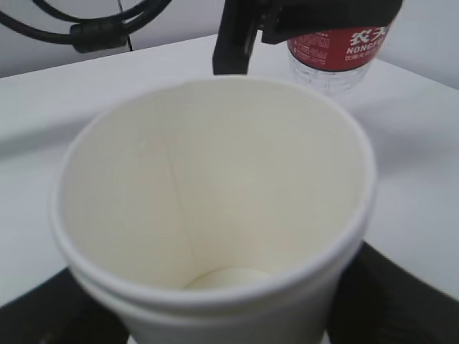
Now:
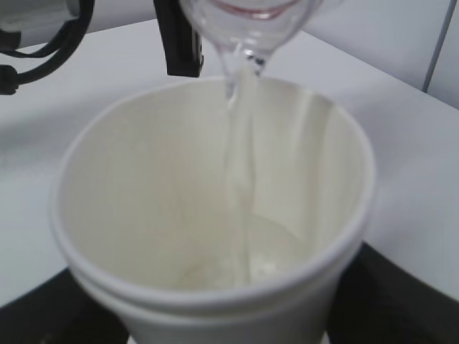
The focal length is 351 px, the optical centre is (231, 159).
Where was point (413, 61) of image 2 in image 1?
[448, 63]
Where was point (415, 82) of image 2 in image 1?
[451, 83]
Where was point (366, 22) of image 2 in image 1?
[400, 30]
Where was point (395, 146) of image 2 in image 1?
[436, 135]
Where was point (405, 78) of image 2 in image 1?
[441, 80]
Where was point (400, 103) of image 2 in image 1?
[438, 100]
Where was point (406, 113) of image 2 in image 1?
[444, 108]
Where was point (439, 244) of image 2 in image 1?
out of view
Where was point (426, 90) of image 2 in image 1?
out of view
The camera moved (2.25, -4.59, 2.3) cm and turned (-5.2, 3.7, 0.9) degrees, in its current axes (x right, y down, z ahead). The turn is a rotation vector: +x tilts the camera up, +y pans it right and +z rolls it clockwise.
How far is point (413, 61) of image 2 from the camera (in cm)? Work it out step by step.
Same point in image 1: (448, 63)
Lens distortion: small
Corrected for the turn = (448, 63) rotated by (5.2, -3.7, -0.9) degrees = (422, 29)
Shift in y = 29 - 61 = -32 px
Pixels from centre = 29 - 159 = -130 px
Depth = (focal length * move down - pixels from centre * move ahead) / shift = (351 * (-4.59) - (-130) * 2.3) / (-32) = (-1611.09 - (-299)) / (-32) = -1312.09 / (-32) = 41.0 cm
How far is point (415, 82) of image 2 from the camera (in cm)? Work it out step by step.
Same point in image 1: (451, 83)
Lens distortion: small
Corrected for the turn = (451, 83) rotated by (5.2, -3.7, -0.9) degrees = (424, 49)
Shift in y = 49 - 82 = -33 px
Pixels from centre = 49 - 159 = -110 px
Depth = (focal length * move down - pixels from centre * move ahead) / shift = (351 * (-4.59) - (-110) * 2.3) / (-33) = (-1611.09 - (-253)) / (-33) = -1358.09 / (-33) = 41.2 cm
